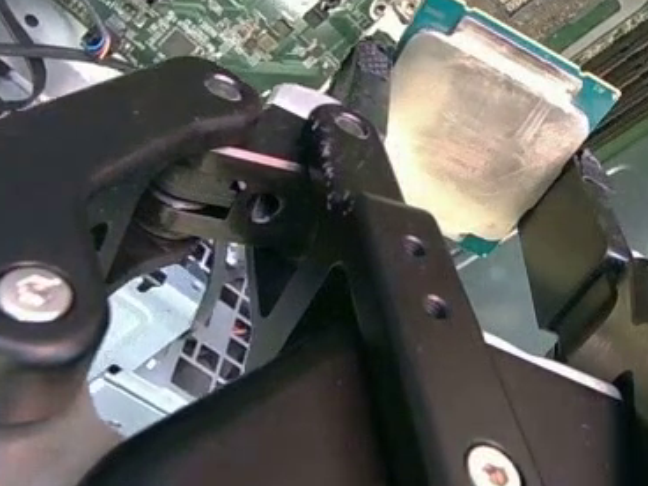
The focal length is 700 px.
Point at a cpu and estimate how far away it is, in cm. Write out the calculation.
Position in the image: (493, 108)
Edge pixels: (389, 79), (556, 178)
Span in the image = √((556 - 389)² + (178 - 79)²) = 194 px
True span ≈ 4.1 cm
Depth = focal length × true span / span in the image = 700 × 4.1 / 194 = 14.8 cm
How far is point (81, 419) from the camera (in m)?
0.062
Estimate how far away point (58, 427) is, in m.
0.061
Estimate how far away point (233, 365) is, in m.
0.332
